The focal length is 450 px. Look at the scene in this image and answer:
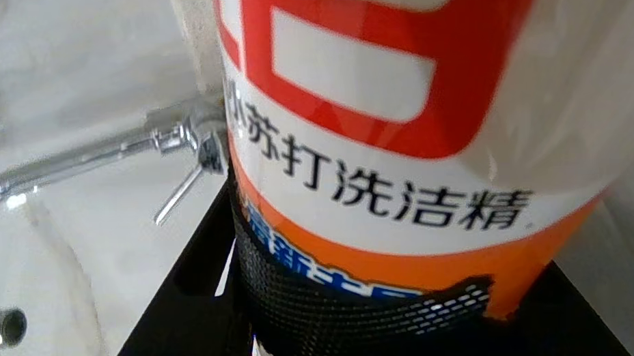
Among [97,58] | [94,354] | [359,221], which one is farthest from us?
[94,354]

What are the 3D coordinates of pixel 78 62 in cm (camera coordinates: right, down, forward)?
(-23.9, -11.6, 44.4)

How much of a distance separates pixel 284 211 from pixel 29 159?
499mm

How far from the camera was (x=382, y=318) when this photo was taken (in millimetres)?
72

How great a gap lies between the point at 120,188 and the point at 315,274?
0.506 metres

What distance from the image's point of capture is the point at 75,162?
37.5 centimetres

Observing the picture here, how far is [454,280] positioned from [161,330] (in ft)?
0.170

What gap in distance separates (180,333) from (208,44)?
1.429 ft

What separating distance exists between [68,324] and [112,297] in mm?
65

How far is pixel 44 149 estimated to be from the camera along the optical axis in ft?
1.529

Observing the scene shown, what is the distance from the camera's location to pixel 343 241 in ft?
0.209

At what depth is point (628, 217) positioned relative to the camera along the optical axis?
1.213 ft

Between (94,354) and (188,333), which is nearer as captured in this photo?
(188,333)

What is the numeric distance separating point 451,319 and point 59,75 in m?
0.479

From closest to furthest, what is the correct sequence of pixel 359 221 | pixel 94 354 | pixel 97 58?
pixel 359 221
pixel 97 58
pixel 94 354

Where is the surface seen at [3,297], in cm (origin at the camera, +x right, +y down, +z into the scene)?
(-37.3, 14.3, 51.9)

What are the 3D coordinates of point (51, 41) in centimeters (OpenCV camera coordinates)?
(-25.5, -13.2, 42.6)

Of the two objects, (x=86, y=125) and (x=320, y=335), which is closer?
(x=320, y=335)

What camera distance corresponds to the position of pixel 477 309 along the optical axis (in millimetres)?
74

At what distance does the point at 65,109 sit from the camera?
18.03 inches

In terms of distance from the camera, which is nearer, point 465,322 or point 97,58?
point 465,322

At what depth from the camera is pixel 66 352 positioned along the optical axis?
0.592m

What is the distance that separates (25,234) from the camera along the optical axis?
495mm
